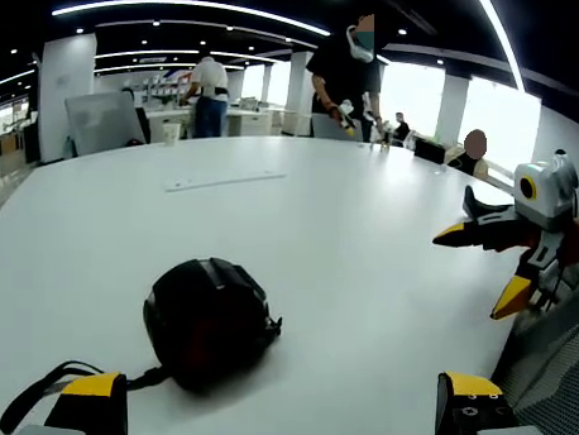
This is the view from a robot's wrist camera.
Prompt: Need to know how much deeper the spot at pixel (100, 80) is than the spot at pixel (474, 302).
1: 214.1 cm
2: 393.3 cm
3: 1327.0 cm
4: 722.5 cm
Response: 2

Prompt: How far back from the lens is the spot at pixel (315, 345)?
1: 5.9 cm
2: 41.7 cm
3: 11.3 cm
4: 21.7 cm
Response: 4

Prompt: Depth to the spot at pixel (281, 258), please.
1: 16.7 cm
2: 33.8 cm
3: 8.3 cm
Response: 2

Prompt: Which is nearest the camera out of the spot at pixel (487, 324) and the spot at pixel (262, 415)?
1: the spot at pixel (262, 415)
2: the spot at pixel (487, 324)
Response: 1

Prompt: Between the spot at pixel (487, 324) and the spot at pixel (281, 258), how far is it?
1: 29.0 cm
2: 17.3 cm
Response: 1

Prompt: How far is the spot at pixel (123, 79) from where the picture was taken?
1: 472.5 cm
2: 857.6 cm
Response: 1

